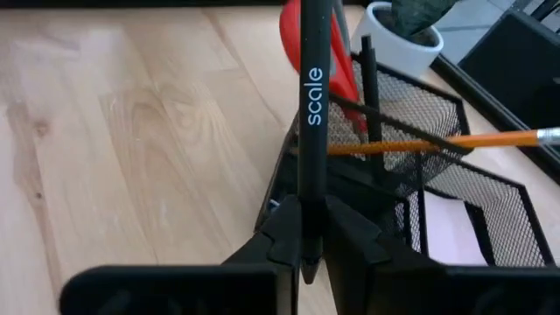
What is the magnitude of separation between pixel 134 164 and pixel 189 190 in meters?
0.045

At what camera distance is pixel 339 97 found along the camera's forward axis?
0.159 meters

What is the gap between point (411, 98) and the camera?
0.652 ft

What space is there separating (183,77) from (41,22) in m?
0.140

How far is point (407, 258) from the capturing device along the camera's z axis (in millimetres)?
60

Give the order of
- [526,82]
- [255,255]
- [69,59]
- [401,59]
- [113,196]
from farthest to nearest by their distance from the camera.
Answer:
[526,82], [401,59], [69,59], [113,196], [255,255]

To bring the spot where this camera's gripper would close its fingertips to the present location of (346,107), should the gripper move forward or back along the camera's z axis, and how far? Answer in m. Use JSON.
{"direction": "forward", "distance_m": 0.054}

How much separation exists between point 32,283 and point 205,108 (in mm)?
170

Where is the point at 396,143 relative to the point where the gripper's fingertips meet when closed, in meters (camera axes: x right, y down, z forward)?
(0.064, -0.028, 0.072)

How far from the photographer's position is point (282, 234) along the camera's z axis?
72 millimetres

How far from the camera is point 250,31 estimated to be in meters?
0.354

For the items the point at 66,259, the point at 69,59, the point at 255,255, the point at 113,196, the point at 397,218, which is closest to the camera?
the point at 255,255

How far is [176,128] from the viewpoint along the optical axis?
0.780 ft

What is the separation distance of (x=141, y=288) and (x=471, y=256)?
27.6 cm

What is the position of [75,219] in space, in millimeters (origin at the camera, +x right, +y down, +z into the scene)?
(-129, 38, 176)

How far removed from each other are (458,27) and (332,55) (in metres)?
2.942

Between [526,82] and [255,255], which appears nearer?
[255,255]

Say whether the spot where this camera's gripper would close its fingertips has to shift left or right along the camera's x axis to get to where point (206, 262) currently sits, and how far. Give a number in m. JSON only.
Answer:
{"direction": "left", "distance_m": 0.059}

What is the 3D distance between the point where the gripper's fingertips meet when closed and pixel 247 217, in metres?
0.109

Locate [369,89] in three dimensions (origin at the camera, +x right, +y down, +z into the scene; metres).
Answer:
(0.059, -0.046, 0.187)

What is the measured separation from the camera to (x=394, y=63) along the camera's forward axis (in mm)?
310

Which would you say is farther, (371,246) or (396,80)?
(396,80)

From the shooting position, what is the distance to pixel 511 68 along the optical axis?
173.3 cm

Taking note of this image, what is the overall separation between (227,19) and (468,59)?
7.119 ft

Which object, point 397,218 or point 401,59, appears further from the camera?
point 401,59

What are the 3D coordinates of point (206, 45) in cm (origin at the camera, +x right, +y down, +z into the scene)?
(-8.3, -12.6, 31.4)

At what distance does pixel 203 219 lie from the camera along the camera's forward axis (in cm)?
20.0
